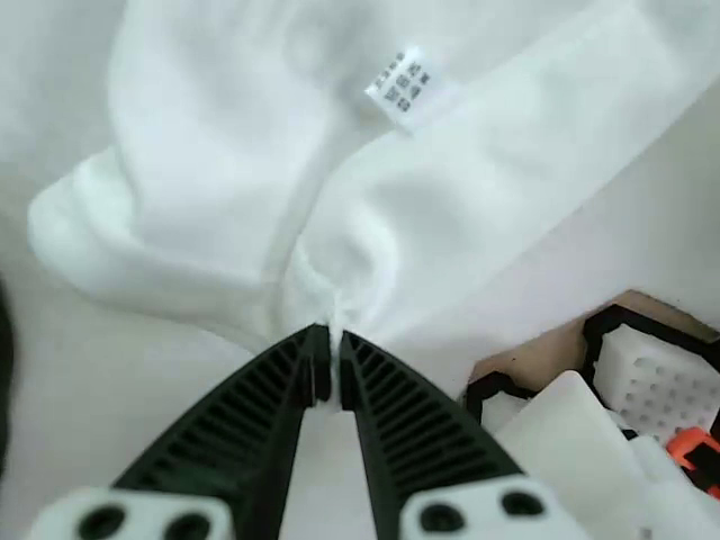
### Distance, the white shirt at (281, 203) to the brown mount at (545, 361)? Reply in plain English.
My estimate is 13.3 cm.

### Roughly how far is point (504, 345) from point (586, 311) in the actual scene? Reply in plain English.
About 3.5 cm, straight-line.

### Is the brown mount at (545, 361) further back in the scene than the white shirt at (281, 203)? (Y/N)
Y

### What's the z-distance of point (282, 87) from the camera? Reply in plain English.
14.5 cm.

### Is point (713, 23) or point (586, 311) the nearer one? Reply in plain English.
I'd say point (713, 23).

